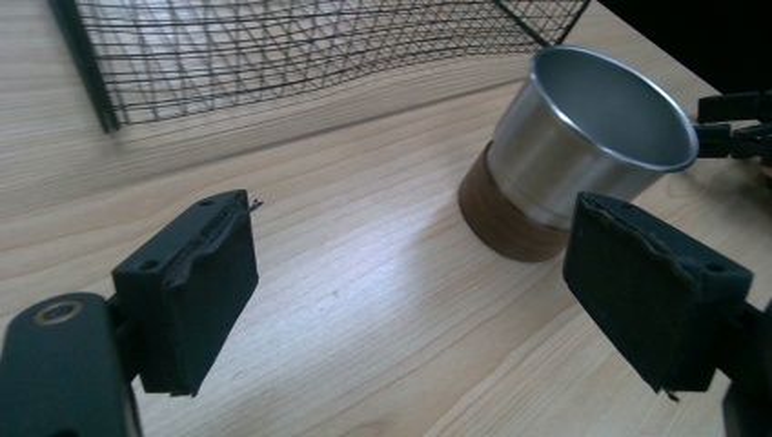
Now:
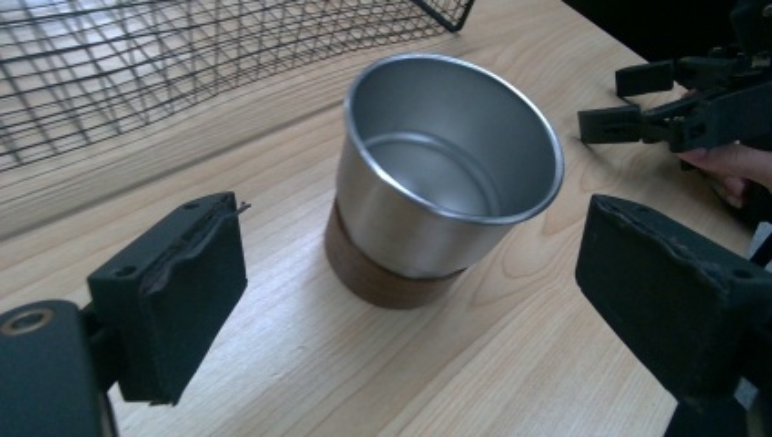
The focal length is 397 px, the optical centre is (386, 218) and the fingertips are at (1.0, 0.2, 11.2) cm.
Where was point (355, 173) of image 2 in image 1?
[534, 122]
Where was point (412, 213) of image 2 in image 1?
[577, 152]
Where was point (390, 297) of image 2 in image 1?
[520, 246]
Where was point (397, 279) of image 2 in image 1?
[535, 226]
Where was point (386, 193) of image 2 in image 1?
[560, 135]
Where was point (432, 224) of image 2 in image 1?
[595, 163]
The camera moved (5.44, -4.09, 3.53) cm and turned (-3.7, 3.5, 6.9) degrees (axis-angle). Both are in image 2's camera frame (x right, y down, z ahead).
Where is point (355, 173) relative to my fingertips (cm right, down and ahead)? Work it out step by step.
In image 1: (534, 122)
Lens distortion: small
Without the rotation = (534, 122) rotated by (3.7, -3.5, -6.9) degrees = (496, 81)
Disparity in x = 496 - 355 = 141 px
Pixels from centre = 496 - 386 = 110 px
Depth = (focal length × move right - pixels from centre × move ahead) / disparity = (397 × 5.44 - 110 × 3.53) / 141 = (2159.68 - 388.3) / 141 = 1771.38 / 141 = 12.6 cm
Right of the camera = (x - centre x) × depth / focal length = (355 - 386) × 12.6 / 397 = -1.0 cm
Down from the camera = (y - centre y) × depth / focal length = (173 - 218) × 12.6 / 397 = -1.4 cm
Offset = (right, down, depth) - fingertips = (-1.0, -1.4, 12.6) - (1.0, 0.2, 11.2) = (-2.0, -1.6, 1.4) cm
Would the fingertips close on that exact spot? no
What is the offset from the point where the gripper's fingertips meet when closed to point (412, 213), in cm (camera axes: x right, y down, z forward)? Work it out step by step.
In image 1: (577, 152)
Lens distortion: small
Without the rotation = (577, 152) rotated by (3.7, -3.5, -6.9) degrees = (540, 107)
Disparity in x = 540 - 412 = 128 px
Pixels from centre = 540 - 386 = 154 px
Depth = (focal length × move right - pixels from centre × move ahead) / disparity = (397 × 5.44 - 154 × 3.53) / 128 = (2159.68 - 543.62) / 128 = 1616.06 / 128 = 12.6 cm
Right of the camera = (x - centre x) × depth / focal length = (412 - 386) × 12.6 / 397 = 0.8 cm
Down from the camera = (y - centre y) × depth / focal length = (213 - 218) × 12.6 / 397 = -0.2 cm
Offset = (right, down, depth) - fingertips = (0.8, -0.2, 12.6) - (1.0, 0.2, 11.2) = (-0.2, -0.4, 1.4) cm
Would the fingertips close on that exact spot? no
